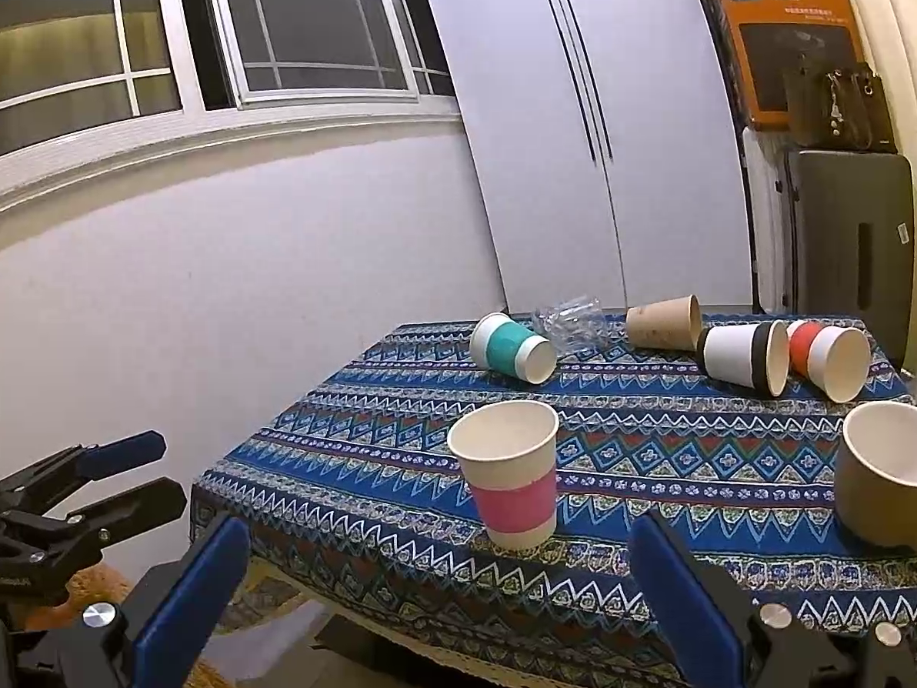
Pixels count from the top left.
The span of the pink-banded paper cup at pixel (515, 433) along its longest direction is 10.6 cm.
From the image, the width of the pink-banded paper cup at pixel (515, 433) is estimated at 6.2 cm.
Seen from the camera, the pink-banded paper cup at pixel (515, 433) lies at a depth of 33.6 cm.
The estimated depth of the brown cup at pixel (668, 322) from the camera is 50.3 cm.
